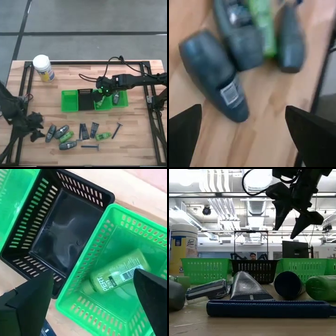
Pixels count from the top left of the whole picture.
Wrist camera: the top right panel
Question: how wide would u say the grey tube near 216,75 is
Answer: 44 millimeters wide.

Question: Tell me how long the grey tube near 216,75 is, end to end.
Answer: I'd put the grey tube near 216,75 at 114 millimeters.

